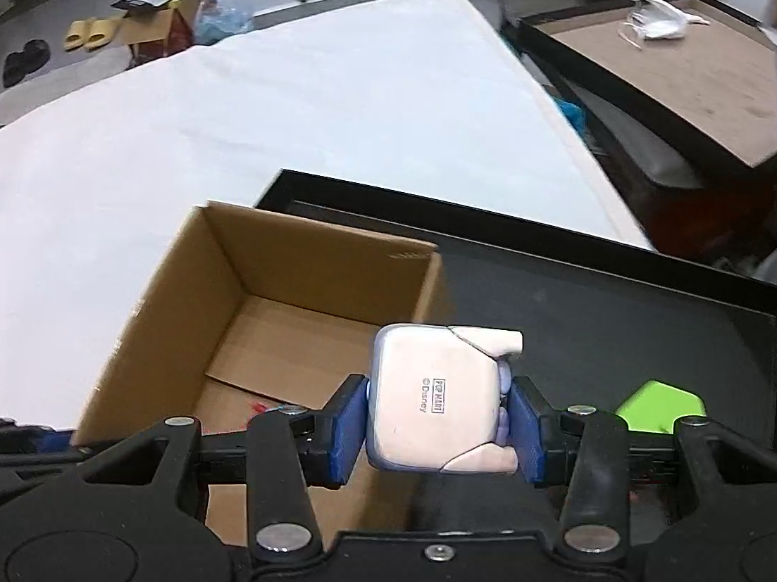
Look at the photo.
The true width of the white charger at (x=437, y=381) is 3.2 centimeters.
The distance from the camera to the plain brown cardboard box at (x=257, y=305) is 34.5 centimeters.
Of the black tray at (x=609, y=318) and the white charger at (x=437, y=381), the one in front from the camera's view is the white charger.
